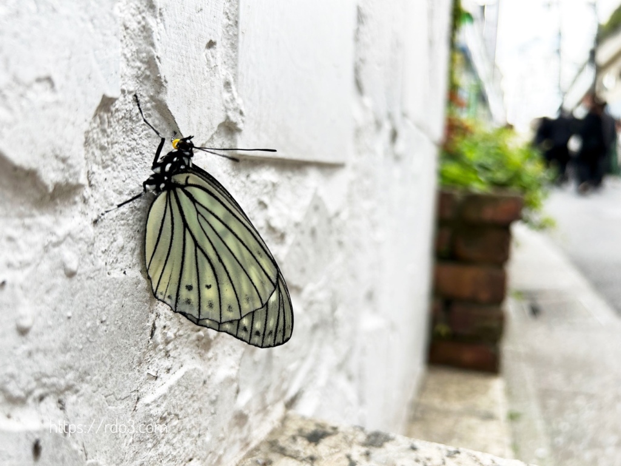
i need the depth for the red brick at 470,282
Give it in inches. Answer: 73.0
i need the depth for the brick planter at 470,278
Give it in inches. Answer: 73.0
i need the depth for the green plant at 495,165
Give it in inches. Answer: 83.9
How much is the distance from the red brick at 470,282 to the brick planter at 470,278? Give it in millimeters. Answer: 9
